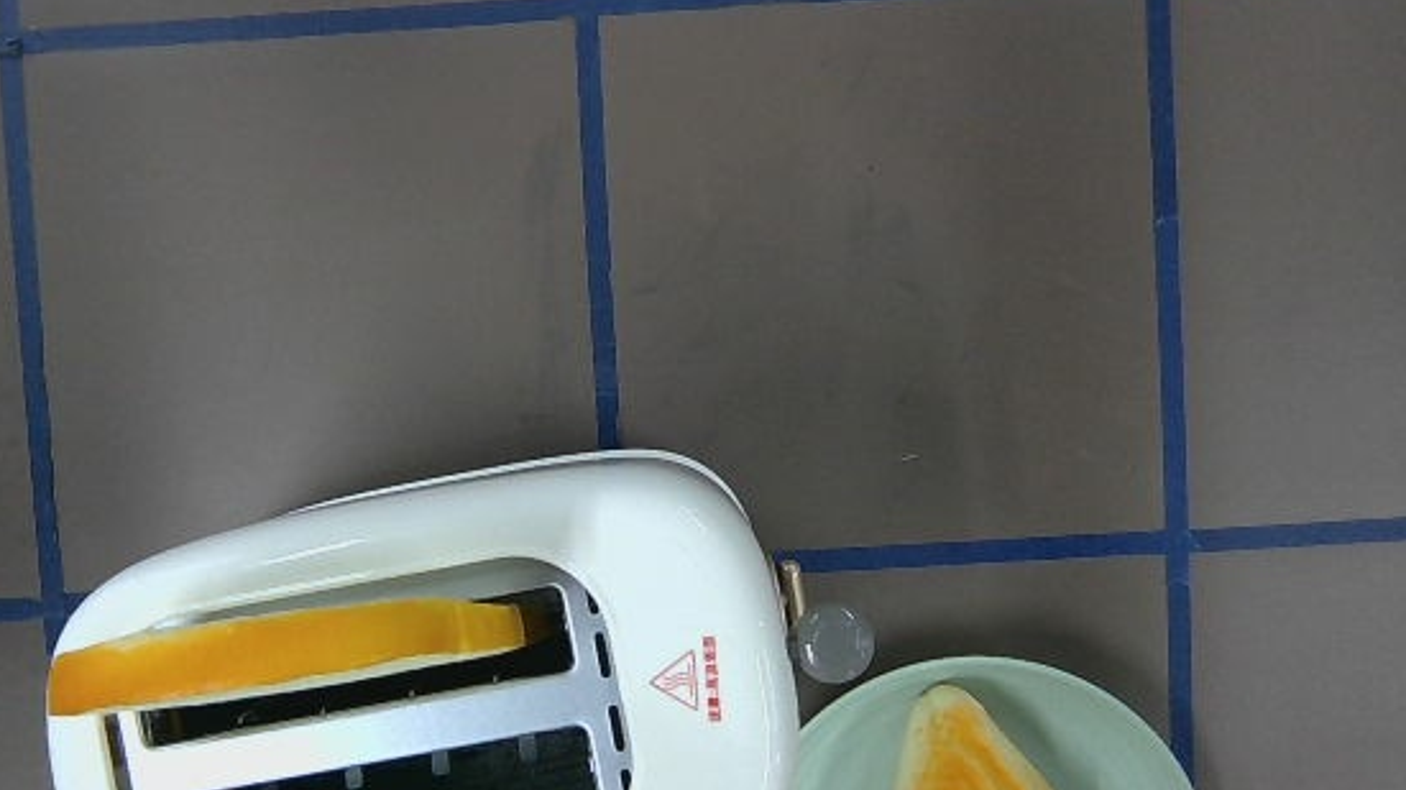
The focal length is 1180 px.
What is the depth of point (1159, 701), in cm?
51.2
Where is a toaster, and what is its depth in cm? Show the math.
Pixel: (604, 763)
Endpoints: (55, 784), (783, 641)
Span in the image = sqrt((783 - 55)^2 + (784 - 641)^2) = 742 px
Physical span: about 21.9 cm
Depth = focal length * physical span / span in the image = 1180 * 21.9 / 742 = 34.8 cm
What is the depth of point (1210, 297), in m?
0.501
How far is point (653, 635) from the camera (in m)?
0.344
